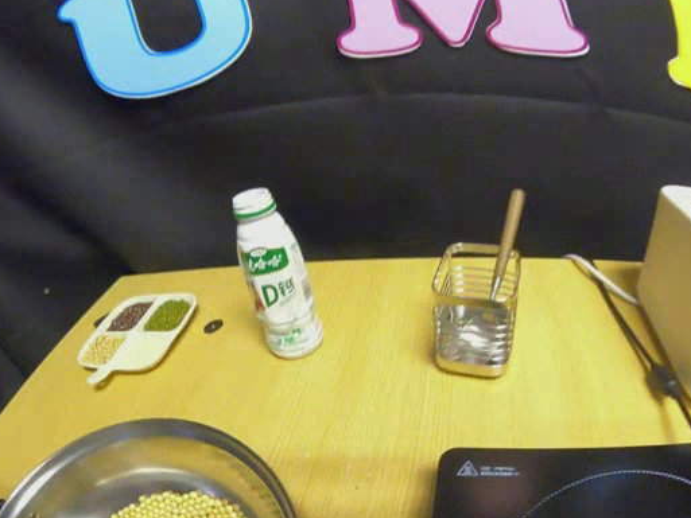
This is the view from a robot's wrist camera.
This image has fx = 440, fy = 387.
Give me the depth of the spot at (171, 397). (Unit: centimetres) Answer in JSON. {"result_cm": 44.2}
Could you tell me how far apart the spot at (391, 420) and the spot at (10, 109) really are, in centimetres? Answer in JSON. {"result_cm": 87.6}
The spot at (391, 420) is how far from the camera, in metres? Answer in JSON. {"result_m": 0.367}
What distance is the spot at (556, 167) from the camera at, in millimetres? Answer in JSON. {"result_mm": 635}
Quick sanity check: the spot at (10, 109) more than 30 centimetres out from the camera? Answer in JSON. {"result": true}
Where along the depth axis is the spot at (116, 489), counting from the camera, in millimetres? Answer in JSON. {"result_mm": 278}
